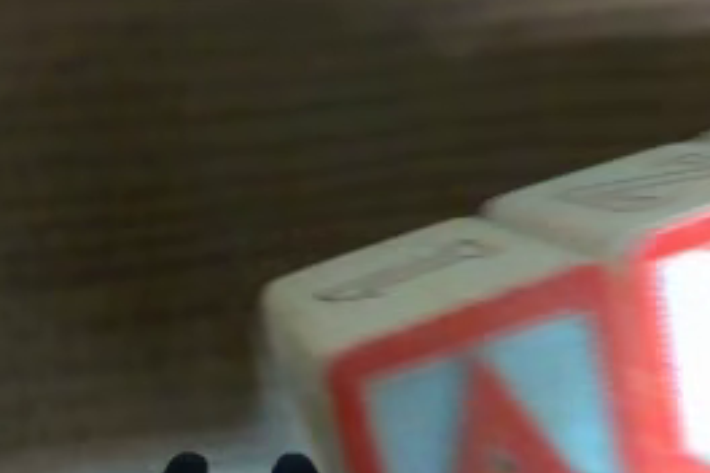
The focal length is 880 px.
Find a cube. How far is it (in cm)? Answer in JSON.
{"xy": [445, 334], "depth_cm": 8.2}
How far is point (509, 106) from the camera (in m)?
0.11
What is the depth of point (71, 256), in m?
0.10
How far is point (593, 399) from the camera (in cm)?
8.4
